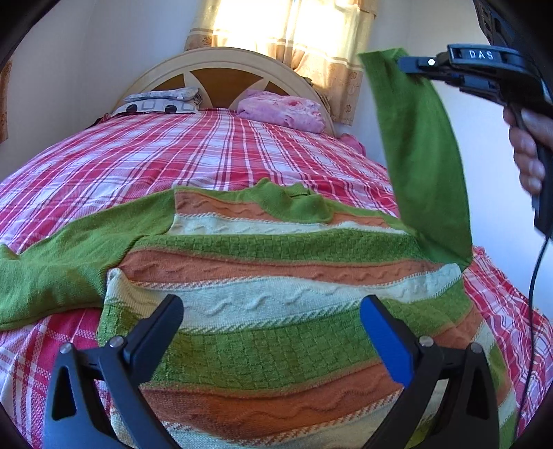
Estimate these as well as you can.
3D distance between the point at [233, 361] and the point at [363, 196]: 0.442 meters
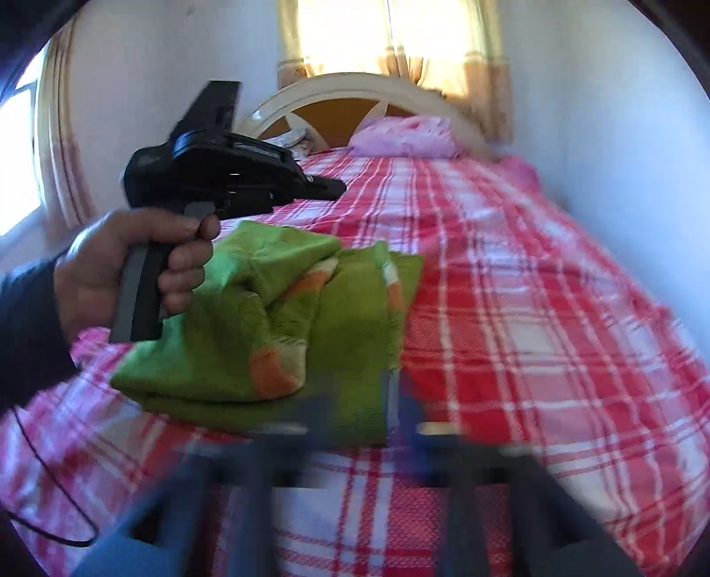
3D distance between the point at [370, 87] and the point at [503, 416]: 1.785 meters
